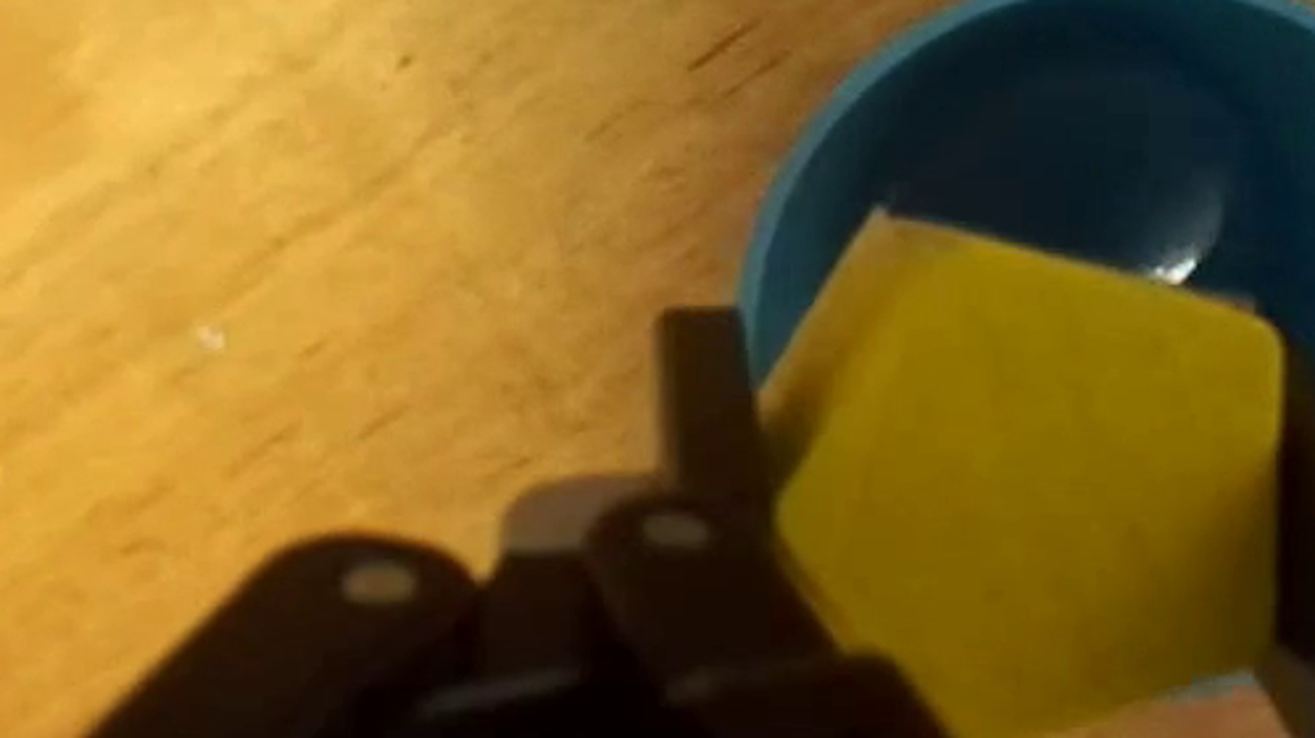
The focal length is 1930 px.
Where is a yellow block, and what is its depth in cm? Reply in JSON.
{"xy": [1023, 399], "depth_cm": 14.7}
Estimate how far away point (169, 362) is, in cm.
32.3
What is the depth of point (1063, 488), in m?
0.147
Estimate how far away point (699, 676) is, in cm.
10.4
